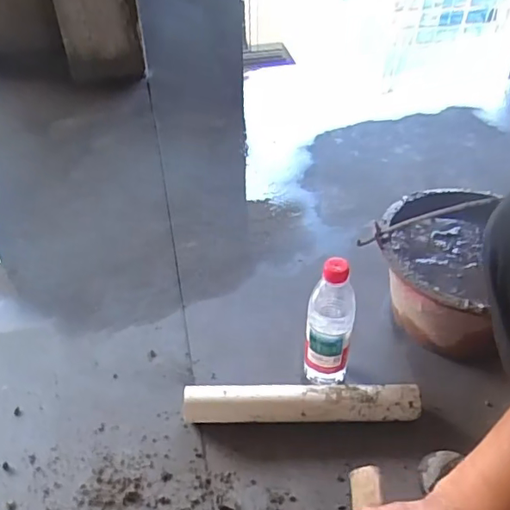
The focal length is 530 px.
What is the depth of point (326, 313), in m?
0.73
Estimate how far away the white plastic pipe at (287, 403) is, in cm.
76.6
